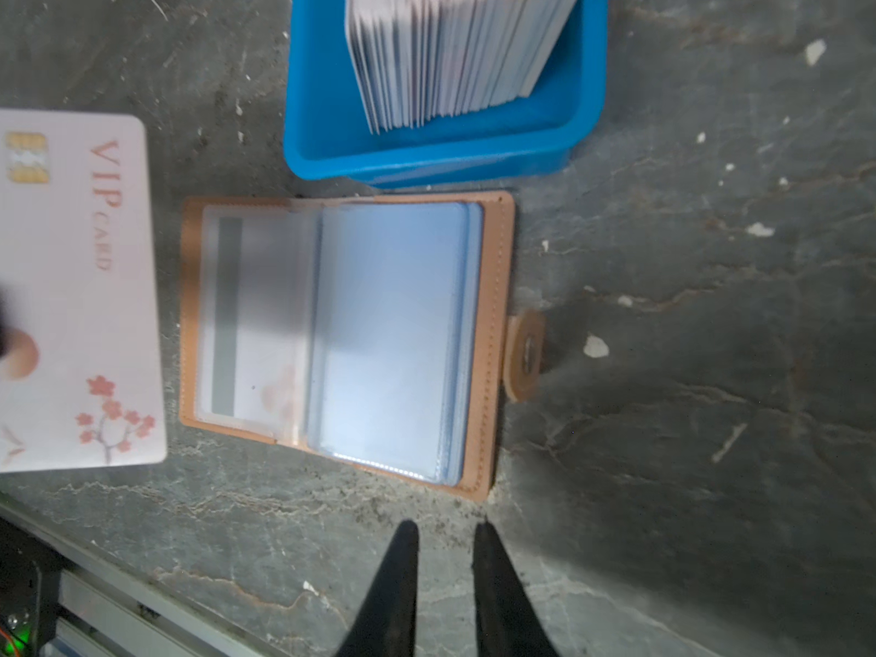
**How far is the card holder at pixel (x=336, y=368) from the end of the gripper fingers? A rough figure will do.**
9 cm in a straight line.

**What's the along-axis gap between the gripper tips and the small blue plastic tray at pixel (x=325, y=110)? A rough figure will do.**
8 cm ahead.

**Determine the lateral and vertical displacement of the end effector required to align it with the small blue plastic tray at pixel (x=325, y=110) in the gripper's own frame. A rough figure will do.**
It's 5 cm left and 9 cm up.

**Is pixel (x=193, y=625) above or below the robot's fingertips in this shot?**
In the shot, pixel (x=193, y=625) is below the robot's fingertips.

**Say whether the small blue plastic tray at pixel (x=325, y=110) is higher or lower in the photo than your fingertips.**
The small blue plastic tray at pixel (x=325, y=110) is higher in the photo.

